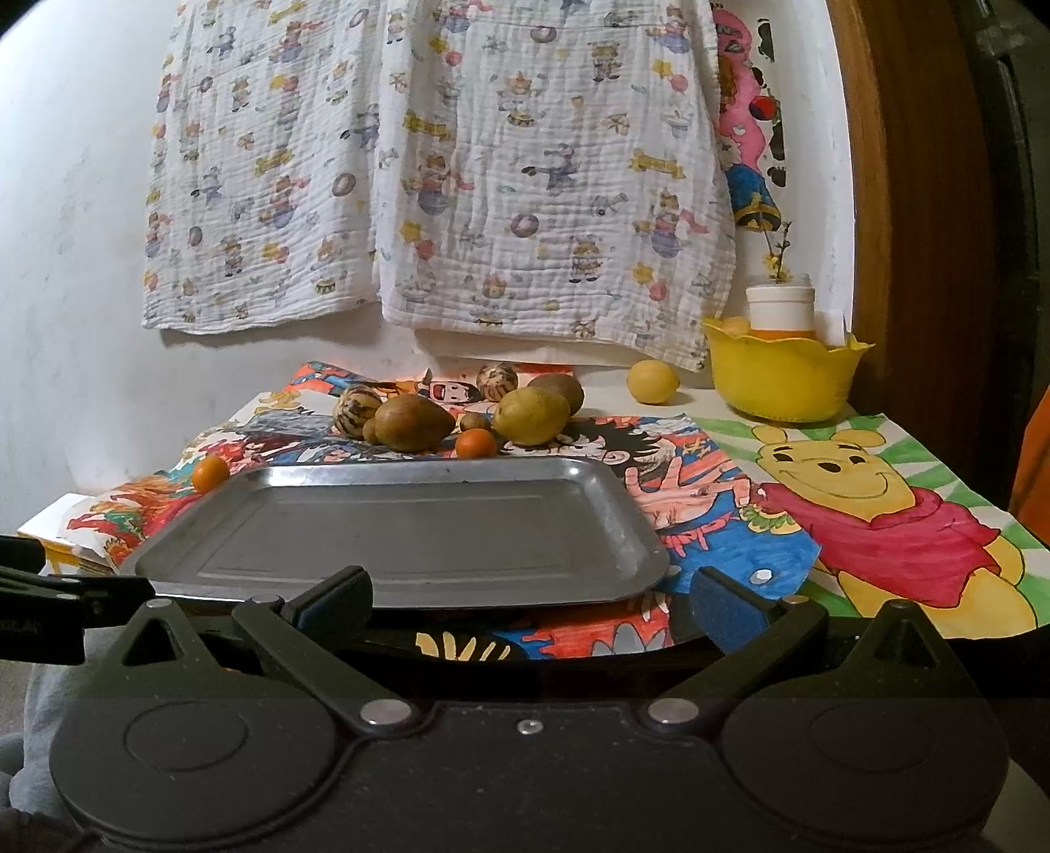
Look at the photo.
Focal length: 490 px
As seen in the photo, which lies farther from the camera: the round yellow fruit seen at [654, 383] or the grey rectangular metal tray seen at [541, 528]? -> round yellow fruit
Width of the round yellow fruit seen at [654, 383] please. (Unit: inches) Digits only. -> 2.4
